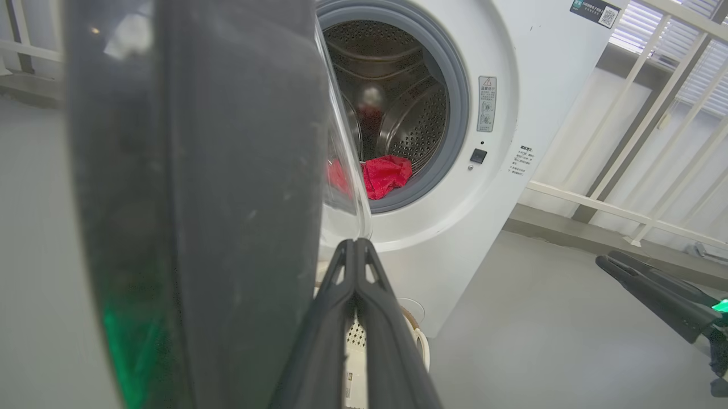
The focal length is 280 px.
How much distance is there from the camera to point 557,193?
4.868ft

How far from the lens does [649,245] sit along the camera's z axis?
1565 millimetres

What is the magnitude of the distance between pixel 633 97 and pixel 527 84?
1448 millimetres

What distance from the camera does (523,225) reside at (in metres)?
1.465

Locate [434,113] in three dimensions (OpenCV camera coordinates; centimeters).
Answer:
(20.5, -31.9, 81.4)

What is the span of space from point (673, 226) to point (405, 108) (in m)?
1.805

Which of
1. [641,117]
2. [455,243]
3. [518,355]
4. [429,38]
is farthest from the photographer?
[641,117]

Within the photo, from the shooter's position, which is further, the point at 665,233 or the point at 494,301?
the point at 665,233

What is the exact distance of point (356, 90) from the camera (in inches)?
30.66

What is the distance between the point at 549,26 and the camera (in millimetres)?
369

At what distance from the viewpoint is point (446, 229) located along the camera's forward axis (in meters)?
0.535

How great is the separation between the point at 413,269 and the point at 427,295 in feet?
0.276

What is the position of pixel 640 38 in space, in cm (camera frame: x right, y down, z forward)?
(117.7, -78.8, 110.0)

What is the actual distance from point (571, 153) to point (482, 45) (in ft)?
4.634

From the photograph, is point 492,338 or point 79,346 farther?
point 492,338

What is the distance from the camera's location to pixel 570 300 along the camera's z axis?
3.481 feet

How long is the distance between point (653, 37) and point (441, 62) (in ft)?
4.654

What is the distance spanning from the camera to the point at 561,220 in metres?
1.637

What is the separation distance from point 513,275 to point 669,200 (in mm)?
1158

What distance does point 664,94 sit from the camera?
1.209 meters

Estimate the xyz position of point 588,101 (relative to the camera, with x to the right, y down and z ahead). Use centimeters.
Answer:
(110.4, -59.5, 132.4)

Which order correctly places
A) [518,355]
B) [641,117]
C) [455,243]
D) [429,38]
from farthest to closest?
1. [641,117]
2. [518,355]
3. [455,243]
4. [429,38]

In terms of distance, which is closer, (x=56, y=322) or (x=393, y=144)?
(x=56, y=322)
